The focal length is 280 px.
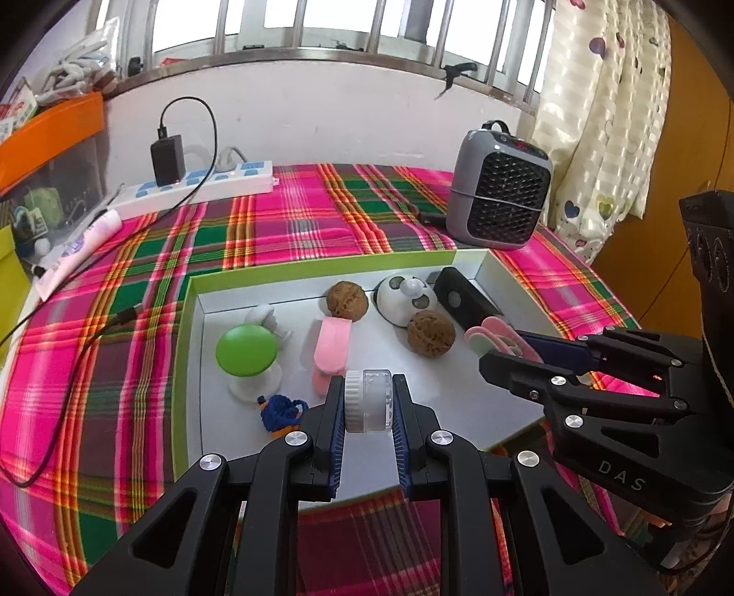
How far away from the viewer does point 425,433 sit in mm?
82

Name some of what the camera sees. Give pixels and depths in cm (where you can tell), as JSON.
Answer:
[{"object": "green mushroom", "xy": [247, 350], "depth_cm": 13.2}, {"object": "black charger", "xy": [168, 158], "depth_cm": 25.9}, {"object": "white power strip", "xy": [201, 185], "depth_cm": 29.0}, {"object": "barred window", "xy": [320, 23]}, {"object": "pink clip", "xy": [330, 350], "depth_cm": 14.8}]

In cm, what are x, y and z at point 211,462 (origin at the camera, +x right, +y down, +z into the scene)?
(-4.3, 4.2, 6.2)

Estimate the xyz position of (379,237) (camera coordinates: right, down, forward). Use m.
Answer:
(0.012, -0.074, 0.275)

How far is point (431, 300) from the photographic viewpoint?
19.6 cm

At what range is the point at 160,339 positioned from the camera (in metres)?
0.16

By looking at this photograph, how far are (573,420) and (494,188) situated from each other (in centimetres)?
23.8

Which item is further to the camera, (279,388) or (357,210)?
(357,210)

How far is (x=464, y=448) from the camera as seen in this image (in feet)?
0.24

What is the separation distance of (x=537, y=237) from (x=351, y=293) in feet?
1.13

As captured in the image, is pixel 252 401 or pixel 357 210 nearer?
pixel 252 401

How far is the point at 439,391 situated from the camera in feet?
0.55

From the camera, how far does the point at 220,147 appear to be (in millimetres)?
395

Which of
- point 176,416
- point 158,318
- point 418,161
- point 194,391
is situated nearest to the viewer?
point 176,416

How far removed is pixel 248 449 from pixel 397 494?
7.9 centimetres

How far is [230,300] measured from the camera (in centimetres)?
17.6

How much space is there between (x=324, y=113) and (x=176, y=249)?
36.5cm

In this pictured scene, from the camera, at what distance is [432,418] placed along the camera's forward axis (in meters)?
0.09
